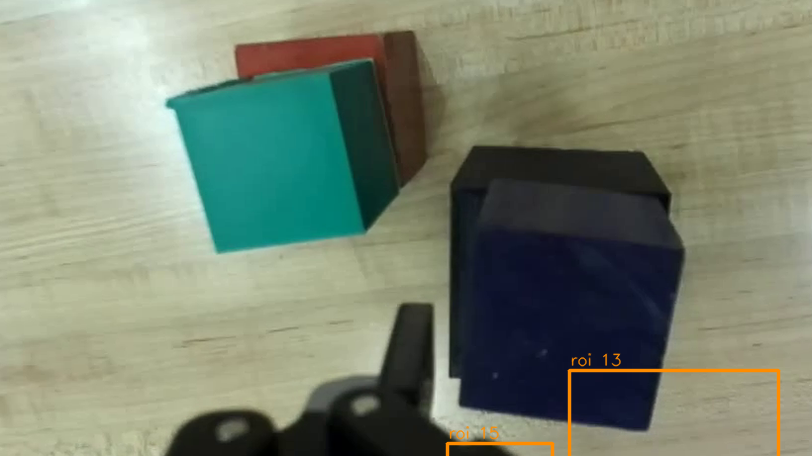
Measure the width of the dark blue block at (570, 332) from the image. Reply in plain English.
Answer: Close to 5 cm.
